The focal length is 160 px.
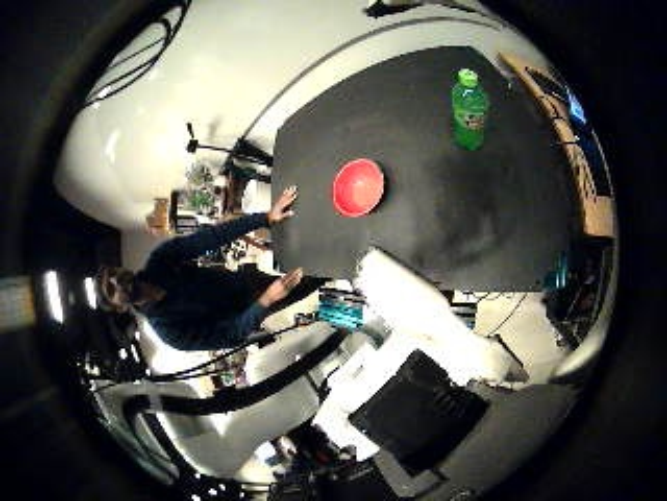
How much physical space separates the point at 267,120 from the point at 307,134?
40.9 cm

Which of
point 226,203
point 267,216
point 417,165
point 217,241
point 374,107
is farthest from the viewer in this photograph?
point 226,203

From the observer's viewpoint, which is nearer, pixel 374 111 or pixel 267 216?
pixel 374 111

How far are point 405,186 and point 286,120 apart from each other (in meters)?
0.876

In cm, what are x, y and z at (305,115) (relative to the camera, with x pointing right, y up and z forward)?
(-13.4, 68.8, 68.1)

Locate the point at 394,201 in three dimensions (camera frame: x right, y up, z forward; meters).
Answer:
(0.178, 0.126, 0.415)

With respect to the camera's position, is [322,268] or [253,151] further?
[253,151]

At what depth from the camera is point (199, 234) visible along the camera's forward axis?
530 millimetres

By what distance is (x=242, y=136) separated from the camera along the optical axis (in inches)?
35.40

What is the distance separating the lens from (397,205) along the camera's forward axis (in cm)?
41.2

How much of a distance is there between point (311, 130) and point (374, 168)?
464 millimetres

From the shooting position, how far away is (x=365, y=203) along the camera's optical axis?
463 millimetres

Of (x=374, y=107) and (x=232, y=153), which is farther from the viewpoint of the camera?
(x=232, y=153)

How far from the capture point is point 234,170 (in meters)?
1.191

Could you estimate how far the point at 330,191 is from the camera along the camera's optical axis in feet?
1.848

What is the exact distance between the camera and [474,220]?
28.6cm

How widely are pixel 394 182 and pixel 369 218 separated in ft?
0.414

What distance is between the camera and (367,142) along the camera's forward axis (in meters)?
0.463

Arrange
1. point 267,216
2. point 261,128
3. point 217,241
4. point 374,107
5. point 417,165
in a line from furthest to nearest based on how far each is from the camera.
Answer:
point 261,128 → point 267,216 → point 217,241 → point 374,107 → point 417,165

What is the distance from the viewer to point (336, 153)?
21.60 inches

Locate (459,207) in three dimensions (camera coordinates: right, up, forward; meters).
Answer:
(0.306, 0.093, 0.308)

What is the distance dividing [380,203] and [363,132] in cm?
27.3

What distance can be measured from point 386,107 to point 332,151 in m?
0.259
